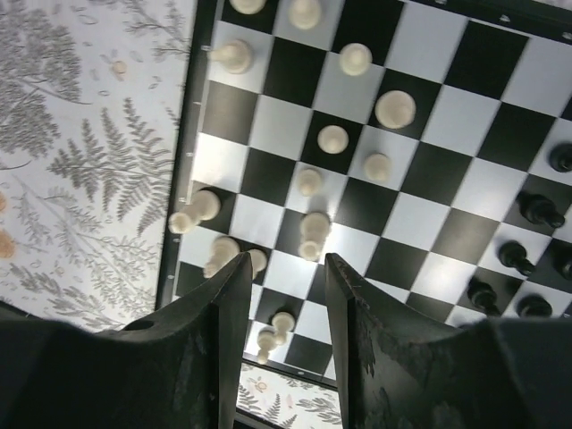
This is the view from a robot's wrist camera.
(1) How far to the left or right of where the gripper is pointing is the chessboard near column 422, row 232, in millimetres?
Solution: 85 millimetres to the right
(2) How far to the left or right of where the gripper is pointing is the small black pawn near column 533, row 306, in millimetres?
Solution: 157 millimetres to the right
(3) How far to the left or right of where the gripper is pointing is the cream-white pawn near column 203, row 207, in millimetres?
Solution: 52 millimetres to the left
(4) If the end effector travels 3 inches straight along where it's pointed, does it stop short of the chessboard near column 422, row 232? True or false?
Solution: false
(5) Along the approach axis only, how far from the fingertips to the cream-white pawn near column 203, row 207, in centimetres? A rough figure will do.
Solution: about 7 centimetres
